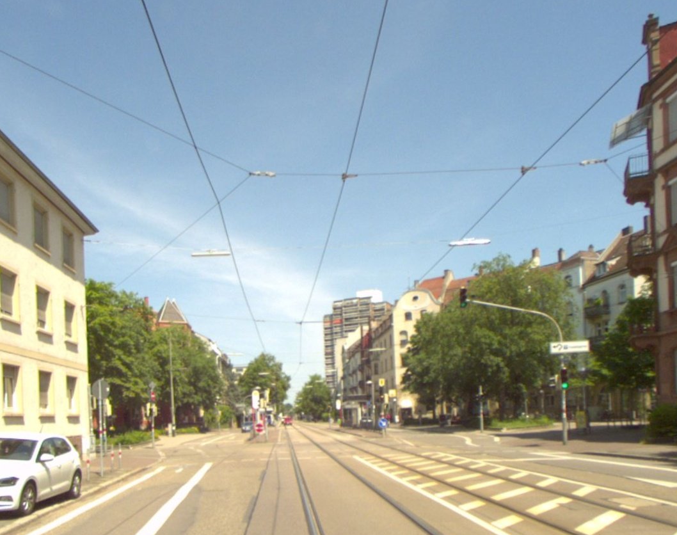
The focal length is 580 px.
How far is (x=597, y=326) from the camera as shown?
7053cm

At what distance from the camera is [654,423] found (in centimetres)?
2227

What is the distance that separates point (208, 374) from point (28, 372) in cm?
5427

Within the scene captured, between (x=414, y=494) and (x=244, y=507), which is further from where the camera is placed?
(x=414, y=494)

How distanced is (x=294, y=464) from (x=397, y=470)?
4299 mm

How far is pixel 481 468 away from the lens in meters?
15.3

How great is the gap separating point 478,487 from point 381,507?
3.20 m

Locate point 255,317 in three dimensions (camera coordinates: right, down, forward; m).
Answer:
(-3.43, 1.98, 23.38)

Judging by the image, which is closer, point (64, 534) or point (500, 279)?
point (64, 534)

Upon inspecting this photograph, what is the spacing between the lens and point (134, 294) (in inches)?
2607

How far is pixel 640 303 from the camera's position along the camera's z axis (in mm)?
29217

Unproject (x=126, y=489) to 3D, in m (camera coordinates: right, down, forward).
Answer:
(-5.68, 5.73, 14.09)

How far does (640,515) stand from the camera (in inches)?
323

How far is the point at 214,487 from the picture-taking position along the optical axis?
1318 centimetres

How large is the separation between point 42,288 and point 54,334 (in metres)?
1.83

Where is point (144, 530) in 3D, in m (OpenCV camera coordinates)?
(-2.98, 3.91, 7.97)

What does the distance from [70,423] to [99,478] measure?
20.9ft

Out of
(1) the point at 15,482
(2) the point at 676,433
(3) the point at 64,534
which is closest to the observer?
(3) the point at 64,534

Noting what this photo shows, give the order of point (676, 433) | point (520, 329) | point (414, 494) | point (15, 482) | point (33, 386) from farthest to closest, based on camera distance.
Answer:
point (520, 329)
point (676, 433)
point (33, 386)
point (414, 494)
point (15, 482)

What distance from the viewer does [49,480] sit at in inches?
395

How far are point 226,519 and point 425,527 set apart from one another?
3299 mm

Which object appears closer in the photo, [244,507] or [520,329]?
[244,507]

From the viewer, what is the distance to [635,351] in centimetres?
3534
